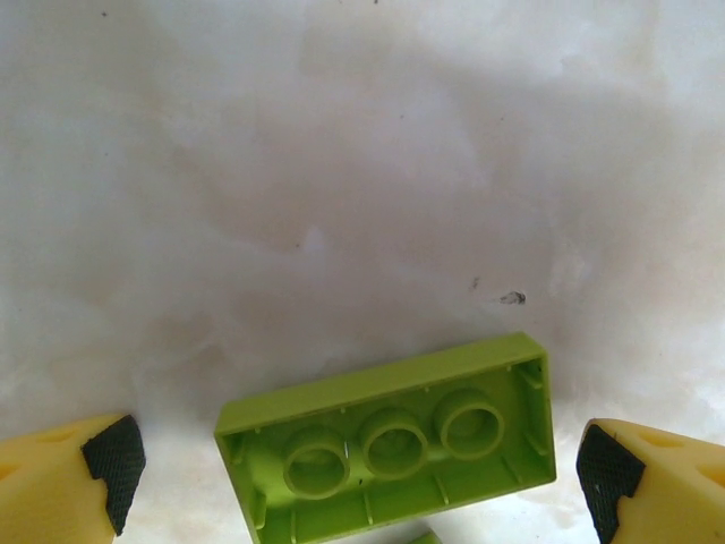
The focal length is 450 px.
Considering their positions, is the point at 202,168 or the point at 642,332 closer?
the point at 202,168

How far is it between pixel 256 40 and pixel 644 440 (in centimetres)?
9.8

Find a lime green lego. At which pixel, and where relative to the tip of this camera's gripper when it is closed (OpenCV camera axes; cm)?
(391, 436), offset (0.7, 0.0, 0.0)

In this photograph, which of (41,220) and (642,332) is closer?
(41,220)

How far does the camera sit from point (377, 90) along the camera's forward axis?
0.08m

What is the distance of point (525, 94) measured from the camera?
0.275ft

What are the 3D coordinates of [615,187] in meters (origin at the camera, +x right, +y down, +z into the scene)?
(0.054, -0.018, 0.091)

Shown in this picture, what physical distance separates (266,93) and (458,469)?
0.09m

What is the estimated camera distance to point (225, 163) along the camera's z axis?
8.1 cm

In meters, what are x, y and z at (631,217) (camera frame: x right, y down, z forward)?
(0.059, -0.012, 0.093)

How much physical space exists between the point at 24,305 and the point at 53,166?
2.8cm

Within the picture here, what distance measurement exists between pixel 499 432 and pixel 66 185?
9.5cm

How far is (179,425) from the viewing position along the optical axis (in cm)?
9.5

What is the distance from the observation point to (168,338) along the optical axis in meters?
0.09

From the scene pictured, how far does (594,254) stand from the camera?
0.10 meters

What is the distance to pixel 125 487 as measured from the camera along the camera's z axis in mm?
89

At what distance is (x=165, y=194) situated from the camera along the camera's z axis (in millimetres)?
81
